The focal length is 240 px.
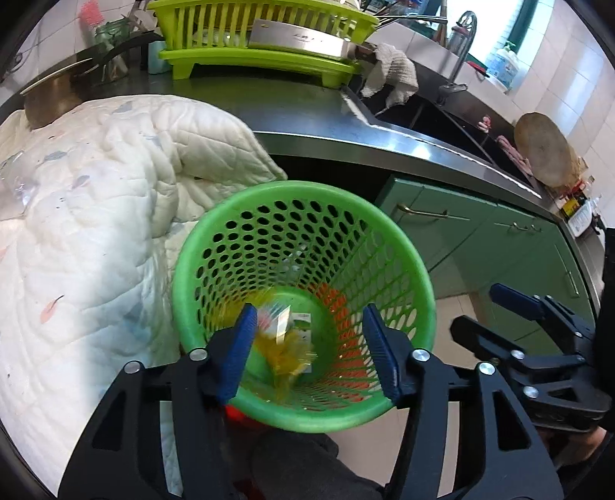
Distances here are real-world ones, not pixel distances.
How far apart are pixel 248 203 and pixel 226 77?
28.9 centimetres

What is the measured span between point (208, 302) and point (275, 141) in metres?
0.196

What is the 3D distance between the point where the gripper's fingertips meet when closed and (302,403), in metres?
0.135

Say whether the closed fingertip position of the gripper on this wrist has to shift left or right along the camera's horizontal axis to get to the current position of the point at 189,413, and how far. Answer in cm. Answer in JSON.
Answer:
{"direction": "left", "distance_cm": 3.3}

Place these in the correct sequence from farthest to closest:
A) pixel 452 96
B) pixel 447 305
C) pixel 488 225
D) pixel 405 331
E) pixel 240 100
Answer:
1. pixel 447 305
2. pixel 452 96
3. pixel 488 225
4. pixel 240 100
5. pixel 405 331

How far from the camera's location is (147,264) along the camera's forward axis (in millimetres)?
191

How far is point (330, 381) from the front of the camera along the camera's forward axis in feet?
1.014

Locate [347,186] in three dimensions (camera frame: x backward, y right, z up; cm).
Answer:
(-35.3, 5.7, 9.5)

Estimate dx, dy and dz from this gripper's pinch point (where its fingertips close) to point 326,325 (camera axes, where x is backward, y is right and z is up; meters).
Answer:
(-0.311, 0.032, -0.113)

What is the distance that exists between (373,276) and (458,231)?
13.00 inches

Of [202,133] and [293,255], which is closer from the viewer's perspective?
[202,133]

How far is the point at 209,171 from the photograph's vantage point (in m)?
0.263

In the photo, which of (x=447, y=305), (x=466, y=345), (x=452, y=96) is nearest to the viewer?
(x=466, y=345)

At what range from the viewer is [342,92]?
38.9cm

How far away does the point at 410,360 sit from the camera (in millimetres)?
73

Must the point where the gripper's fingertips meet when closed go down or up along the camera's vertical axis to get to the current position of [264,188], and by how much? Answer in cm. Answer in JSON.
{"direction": "up", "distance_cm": 10.6}

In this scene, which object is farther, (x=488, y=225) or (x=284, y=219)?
(x=488, y=225)

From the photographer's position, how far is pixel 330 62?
1.068ft

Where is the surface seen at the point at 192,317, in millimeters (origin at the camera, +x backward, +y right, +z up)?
(-175, -97, -57)

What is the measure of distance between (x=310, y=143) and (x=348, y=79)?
0.247 m

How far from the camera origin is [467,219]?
1.492 feet

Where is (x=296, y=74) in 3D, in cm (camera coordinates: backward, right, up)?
(-41.3, -2.9, 37.8)

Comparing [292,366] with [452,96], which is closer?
[292,366]

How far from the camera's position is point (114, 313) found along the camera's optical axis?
0.118 metres

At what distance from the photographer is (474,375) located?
0.063 m

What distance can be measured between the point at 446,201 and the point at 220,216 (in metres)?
0.389

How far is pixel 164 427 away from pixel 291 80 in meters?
0.556
